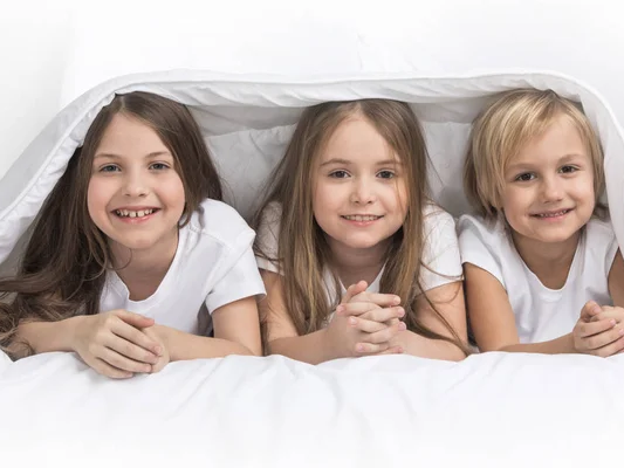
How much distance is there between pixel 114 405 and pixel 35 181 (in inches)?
17.2

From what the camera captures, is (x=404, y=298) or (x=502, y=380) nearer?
(x=502, y=380)

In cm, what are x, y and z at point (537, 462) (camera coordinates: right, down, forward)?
(23, 24, 101)

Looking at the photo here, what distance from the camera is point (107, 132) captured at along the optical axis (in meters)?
1.43

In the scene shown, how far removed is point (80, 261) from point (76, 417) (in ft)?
1.57

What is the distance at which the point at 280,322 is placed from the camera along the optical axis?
4.96 feet

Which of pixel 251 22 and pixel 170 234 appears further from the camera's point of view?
pixel 251 22

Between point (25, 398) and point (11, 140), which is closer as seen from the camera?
point (25, 398)

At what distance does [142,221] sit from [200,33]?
710mm

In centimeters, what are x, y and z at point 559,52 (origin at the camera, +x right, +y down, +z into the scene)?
(48, -36, 192)

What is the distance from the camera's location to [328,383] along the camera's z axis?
114 cm

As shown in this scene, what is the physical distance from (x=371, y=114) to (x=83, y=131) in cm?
43

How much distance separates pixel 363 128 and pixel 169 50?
2.16ft

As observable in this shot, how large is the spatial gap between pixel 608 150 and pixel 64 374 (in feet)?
2.70

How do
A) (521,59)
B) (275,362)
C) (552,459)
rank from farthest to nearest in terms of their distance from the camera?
1. (521,59)
2. (275,362)
3. (552,459)

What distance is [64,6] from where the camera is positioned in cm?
214

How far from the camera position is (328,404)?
3.58 feet

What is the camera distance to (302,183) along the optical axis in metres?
1.51

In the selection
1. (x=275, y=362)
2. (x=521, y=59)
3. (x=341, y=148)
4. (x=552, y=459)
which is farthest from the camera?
(x=521, y=59)

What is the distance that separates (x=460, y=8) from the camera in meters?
2.00

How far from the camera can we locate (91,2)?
2082 millimetres

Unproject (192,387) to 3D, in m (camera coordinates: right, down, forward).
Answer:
(-0.14, 0.18, 1.14)

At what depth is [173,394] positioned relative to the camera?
44.2 inches
